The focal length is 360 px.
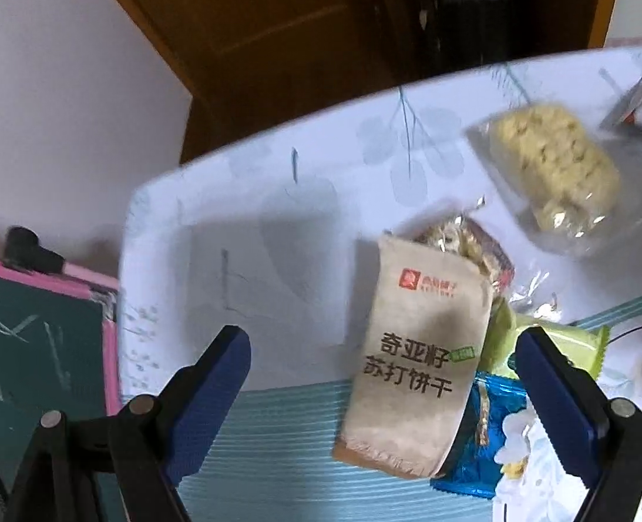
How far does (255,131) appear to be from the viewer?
4.032 feet

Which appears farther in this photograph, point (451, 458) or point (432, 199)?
point (432, 199)

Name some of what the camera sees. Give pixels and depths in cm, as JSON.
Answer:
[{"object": "table", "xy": [264, 217], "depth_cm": 25.6}, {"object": "beige cracker pack", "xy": [417, 364], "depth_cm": 15.9}, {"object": "blue packet", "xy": [484, 441], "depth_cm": 13.7}, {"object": "green packet", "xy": [578, 346], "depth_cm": 13.8}]

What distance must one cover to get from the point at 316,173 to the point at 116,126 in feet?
3.174

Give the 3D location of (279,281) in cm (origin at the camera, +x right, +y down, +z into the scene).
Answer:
(-2.7, 1.3, 23.5)

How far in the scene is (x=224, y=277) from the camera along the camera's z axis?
0.252 meters

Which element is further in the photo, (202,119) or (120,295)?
(202,119)

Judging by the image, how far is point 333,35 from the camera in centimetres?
116.3

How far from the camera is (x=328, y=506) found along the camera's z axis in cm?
17.8

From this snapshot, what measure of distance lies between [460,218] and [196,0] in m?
1.272

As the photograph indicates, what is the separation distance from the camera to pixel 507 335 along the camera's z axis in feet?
0.483

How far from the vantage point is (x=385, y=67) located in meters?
1.127

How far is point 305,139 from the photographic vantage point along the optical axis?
268mm

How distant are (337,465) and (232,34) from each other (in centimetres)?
136.6

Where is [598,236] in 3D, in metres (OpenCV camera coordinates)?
(0.161, -0.012, 0.165)

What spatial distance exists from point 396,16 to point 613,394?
1.269 m

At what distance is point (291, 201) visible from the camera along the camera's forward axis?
0.830 ft

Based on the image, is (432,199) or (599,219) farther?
(432,199)
